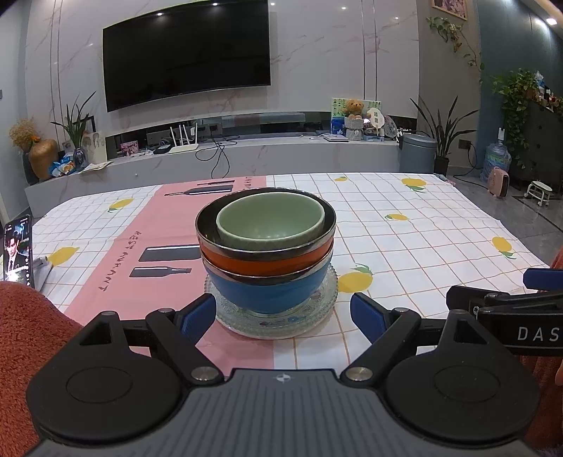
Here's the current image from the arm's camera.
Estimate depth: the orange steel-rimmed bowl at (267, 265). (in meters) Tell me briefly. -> I'd estimate 0.18 meters.
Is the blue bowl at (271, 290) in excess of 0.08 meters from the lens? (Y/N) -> Y
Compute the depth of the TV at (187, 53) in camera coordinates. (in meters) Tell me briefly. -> It's roughly 1.35 meters from the lens.
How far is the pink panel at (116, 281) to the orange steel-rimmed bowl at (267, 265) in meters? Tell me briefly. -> I get 0.29 meters.
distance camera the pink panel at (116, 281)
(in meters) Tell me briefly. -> Its depth is about 0.34 meters.
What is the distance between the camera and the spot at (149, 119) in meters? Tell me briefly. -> The spot at (149, 119) sits about 1.65 meters away.
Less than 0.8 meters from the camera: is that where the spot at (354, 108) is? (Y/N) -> N
